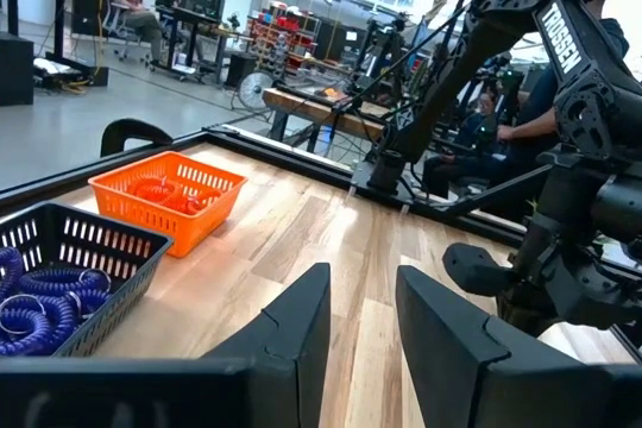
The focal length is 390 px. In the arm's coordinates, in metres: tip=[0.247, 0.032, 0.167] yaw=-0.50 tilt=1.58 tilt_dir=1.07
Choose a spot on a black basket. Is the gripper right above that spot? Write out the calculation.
Black basket: pixel (62, 237)
Where the gripper would land: below the image
Gap right in the image ≈ -0.217 m
Gap up in the image ≈ 0.209 m
Image right, in the arm's axes = (cos(yaw), sin(yaw)) = (cos(-0.50), sin(-0.50)) = (0.878, -0.479)
Image up, in the arm's axes = (-sin(yaw), cos(yaw)) = (0.479, 0.878)
Move = gap right × image right + gap up × image up = -0.217 × (0.878, -0.479) + 0.209 × (0.479, 0.878) = (-0.090, 0.287) m
New position = tip + move = (0.247, 0.032) + (-0.090, 0.287) = (0.157, 0.319) m
Distance to move = √((-0.090)² + 0.287²) = 0.301 m
Lined up (within 0.02 m)? 0.301 ≥ 0.02, so no
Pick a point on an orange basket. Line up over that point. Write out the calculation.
Orange basket: pixel (202, 177)
Where the gripper would land: below the image
Gap right in the image ≈ -0.160 m
Gap up in the image ≈ 0.397 m
Image right, in the arm's axes = (cos(yaw), sin(yaw)) = (cos(-0.50), sin(-0.50)) = (0.878, -0.479)
Image up, in the arm's axes = (-sin(yaw), cos(yaw)) = (0.479, 0.878)
Move = gap right × image right + gap up × image up = -0.160 × (0.878, -0.479) + 0.397 × (0.479, 0.878) = (0.050, 0.425) m
New position = tip + move = (0.247, 0.032) + (0.050, 0.425) = (0.297, 0.457) m
Distance to move = √(0.050² + 0.425²) = 0.428 m
Lined up already (within 0.02 m)? 0.428 ≥ 0.02, so no
